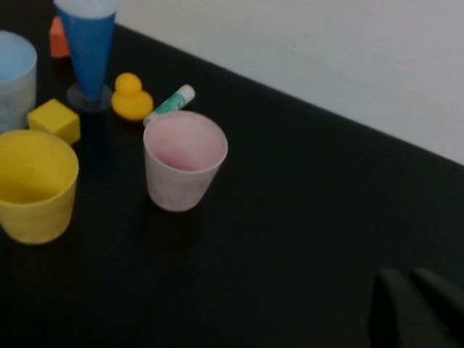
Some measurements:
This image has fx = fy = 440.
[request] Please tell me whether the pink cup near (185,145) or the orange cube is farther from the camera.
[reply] orange cube
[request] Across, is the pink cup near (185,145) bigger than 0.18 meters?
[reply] no
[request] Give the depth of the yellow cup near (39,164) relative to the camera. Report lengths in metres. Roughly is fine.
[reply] 0.42
